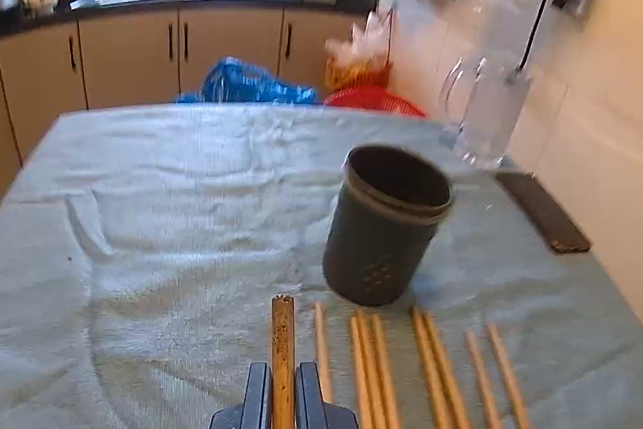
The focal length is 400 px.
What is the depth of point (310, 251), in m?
0.348
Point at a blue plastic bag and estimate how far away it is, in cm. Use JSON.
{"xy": [235, 81], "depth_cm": 86.5}
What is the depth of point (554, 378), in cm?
27.1
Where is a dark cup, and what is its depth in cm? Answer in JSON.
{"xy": [392, 201], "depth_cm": 23.9}
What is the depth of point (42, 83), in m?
1.186
